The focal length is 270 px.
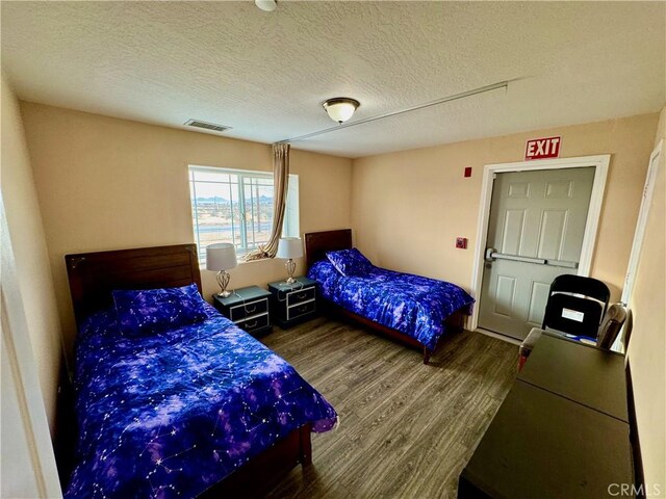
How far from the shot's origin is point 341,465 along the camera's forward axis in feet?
5.45

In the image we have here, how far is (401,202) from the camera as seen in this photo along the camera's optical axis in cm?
385

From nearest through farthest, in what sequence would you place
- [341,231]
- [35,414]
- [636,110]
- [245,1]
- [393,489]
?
[35,414], [245,1], [393,489], [636,110], [341,231]

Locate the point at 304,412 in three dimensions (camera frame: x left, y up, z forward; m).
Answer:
(0.16, -0.94, 1.56)

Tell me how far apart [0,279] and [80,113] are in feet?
8.11

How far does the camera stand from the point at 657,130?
80.9 inches

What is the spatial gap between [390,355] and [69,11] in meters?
3.15

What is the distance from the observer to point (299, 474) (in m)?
1.61

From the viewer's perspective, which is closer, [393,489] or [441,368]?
[393,489]

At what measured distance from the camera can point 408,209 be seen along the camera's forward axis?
3.78 meters

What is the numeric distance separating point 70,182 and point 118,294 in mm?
992

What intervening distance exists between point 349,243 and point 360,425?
2.84 metres

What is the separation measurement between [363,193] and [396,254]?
3.64ft

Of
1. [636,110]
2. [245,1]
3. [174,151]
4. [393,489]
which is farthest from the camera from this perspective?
[174,151]

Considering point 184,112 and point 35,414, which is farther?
point 184,112

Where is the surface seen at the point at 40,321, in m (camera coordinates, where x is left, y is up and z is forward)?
(1.69, -0.42, 1.56)

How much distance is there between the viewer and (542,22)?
110 cm

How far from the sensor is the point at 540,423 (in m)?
1.03

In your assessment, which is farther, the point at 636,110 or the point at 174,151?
the point at 174,151

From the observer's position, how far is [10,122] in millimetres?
1569

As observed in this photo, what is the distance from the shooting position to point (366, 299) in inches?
124

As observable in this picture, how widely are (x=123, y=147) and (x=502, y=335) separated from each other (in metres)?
4.39

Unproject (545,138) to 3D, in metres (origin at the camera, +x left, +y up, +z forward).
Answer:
(-2.03, 1.06, 2.59)
